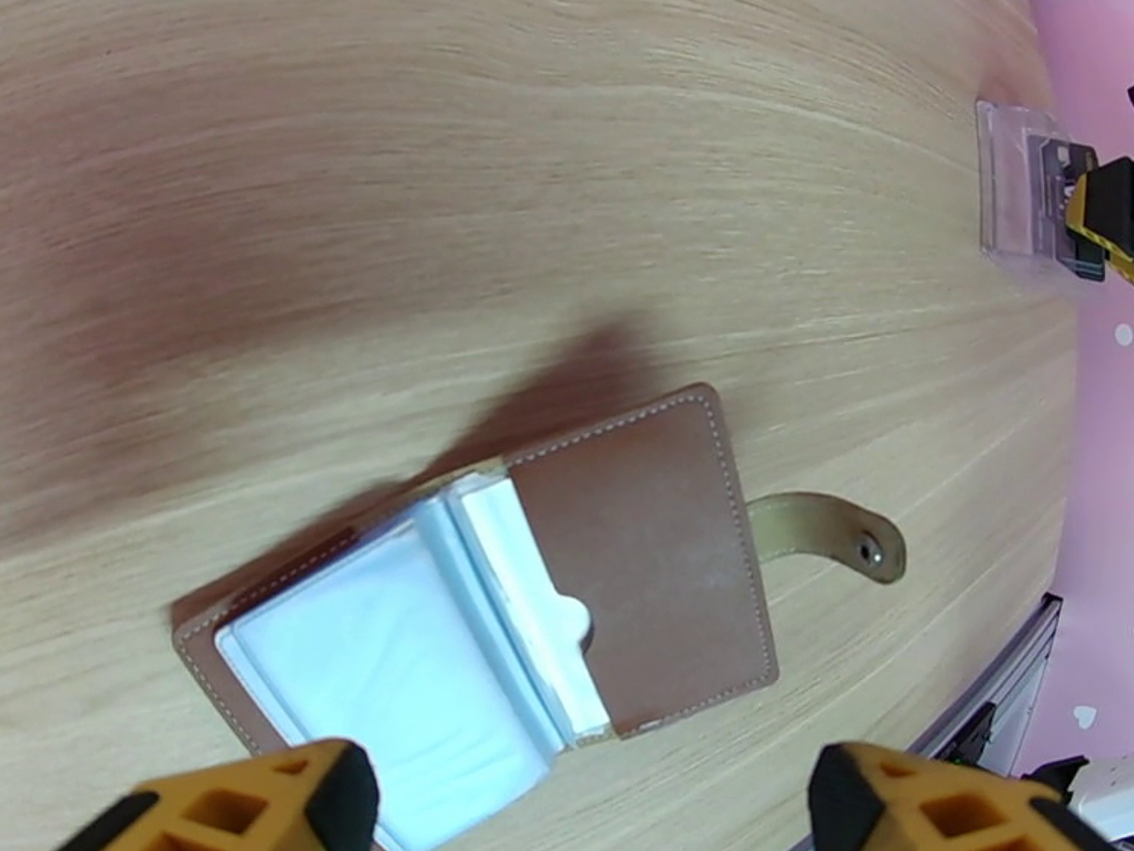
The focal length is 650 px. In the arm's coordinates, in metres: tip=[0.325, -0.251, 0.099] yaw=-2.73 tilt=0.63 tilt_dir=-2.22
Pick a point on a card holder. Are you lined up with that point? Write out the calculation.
Card holder: pixel (557, 598)
Where the gripper would land if lowered vertically: (423, 609)
Gap right in the image: about 0.038 m
Gap up in the image: about -0.003 m
Image right, in the arm's axes = (cos(yaw), sin(yaw)) = (cos(-2.73), sin(-2.73)) = (-0.916, -0.400)
Image up, in the arm's axes = (-sin(yaw), cos(yaw)) = (0.400, -0.916)
Move = gap right * image right + gap up * image up = 0.038 * (-0.916, -0.400) + (-0.003) * (0.400, -0.916) = (-0.036, -0.012) m
New position = tip + move = (0.325, -0.251) + (-0.036, -0.012) = (0.289, -0.263) m
Distance to move = sqrt((-0.036)^2 + (-0.012)^2) = 0.038 m
Lined up (within 0.02 m)? 0.038 >= 0.02, so no
